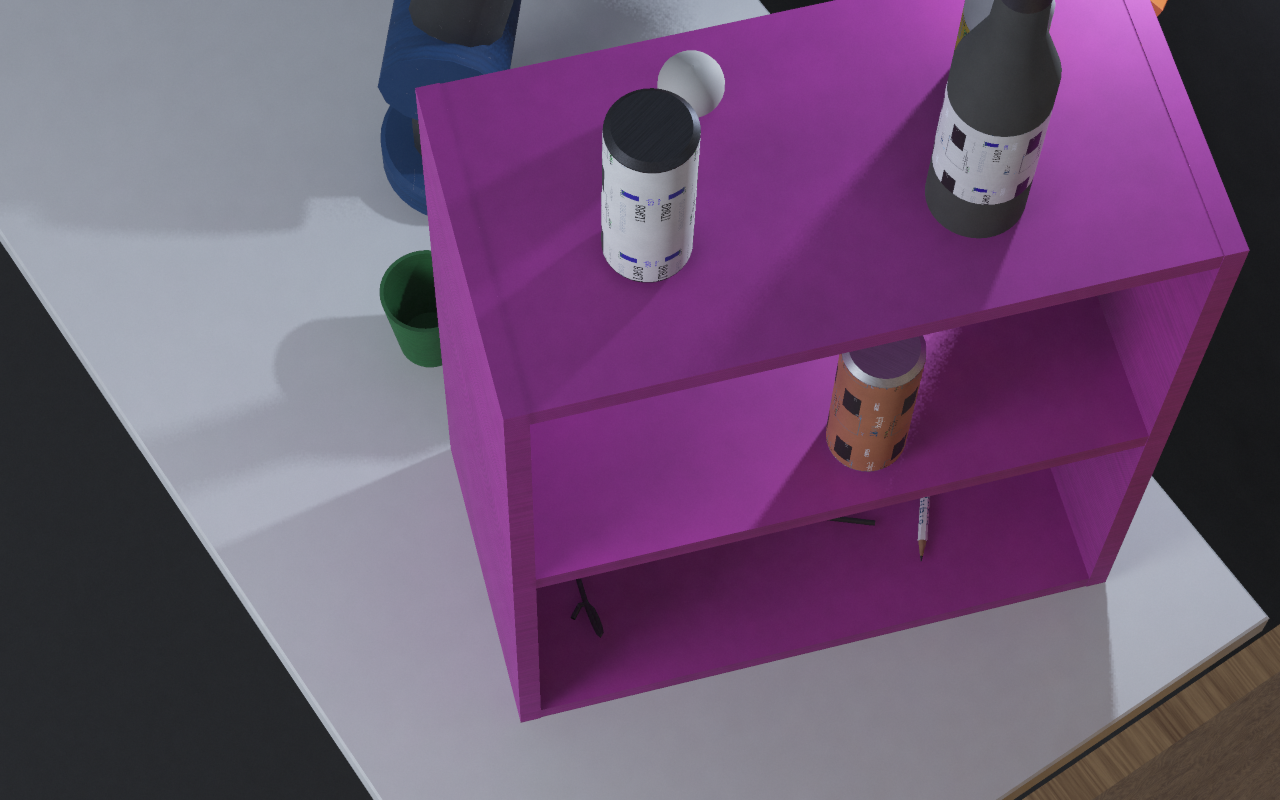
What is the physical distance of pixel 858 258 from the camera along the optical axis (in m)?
1.681

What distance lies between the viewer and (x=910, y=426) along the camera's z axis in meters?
1.911

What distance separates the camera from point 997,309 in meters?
1.672

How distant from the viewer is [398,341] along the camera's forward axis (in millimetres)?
2198

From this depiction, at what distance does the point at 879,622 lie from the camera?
211.8 centimetres

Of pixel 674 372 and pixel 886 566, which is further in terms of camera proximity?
pixel 886 566

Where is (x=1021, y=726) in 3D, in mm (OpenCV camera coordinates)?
(277, 237, 2102)

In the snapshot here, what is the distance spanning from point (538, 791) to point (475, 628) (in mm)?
133

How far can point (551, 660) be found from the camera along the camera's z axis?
210.1cm

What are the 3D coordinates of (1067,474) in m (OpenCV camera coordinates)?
(0.314, 0.055, 2.131)

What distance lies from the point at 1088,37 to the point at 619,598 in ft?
1.951

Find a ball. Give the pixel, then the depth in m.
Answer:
(694,80), 1.687 m

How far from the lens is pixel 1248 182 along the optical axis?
2.448 meters

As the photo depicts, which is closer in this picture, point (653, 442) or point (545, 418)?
point (545, 418)

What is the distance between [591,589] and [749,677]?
0.434 ft

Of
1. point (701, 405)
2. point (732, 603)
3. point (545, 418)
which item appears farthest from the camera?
point (732, 603)

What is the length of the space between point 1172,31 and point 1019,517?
50.5cm

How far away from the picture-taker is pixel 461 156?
1706mm
